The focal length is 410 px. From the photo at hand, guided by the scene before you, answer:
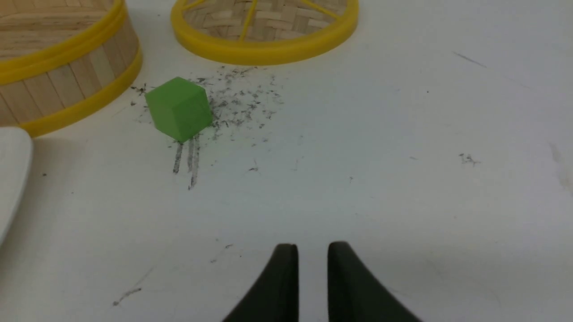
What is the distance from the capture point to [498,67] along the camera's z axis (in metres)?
0.40

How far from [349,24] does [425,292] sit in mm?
310

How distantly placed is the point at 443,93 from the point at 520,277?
18.6cm

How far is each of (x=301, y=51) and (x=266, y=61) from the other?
0.04 meters

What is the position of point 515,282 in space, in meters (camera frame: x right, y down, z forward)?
(0.126, 0.066, 0.234)

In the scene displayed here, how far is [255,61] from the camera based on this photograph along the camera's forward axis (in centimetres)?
41.3

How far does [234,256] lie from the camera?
0.829ft

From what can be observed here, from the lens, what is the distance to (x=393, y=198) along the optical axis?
0.926ft

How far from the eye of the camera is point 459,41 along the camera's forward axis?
0.44 meters

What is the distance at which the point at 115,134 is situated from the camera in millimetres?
343

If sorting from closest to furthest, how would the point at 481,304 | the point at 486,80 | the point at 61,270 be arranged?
1. the point at 481,304
2. the point at 61,270
3. the point at 486,80

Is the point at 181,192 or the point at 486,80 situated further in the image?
the point at 486,80

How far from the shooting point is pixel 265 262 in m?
0.25

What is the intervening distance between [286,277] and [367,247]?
0.17 meters

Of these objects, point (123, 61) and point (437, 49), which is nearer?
point (123, 61)

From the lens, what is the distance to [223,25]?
0.43 meters

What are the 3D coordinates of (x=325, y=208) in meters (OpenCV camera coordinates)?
(0.021, 0.028, 0.278)

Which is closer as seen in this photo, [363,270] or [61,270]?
[363,270]

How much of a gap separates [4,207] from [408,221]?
27.1 centimetres

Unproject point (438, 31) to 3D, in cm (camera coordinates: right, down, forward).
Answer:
(15.9, -15.2, 45.3)

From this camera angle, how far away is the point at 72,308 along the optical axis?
0.760 feet

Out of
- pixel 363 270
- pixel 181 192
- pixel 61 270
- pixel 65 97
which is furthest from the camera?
pixel 65 97

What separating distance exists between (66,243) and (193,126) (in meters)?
0.12
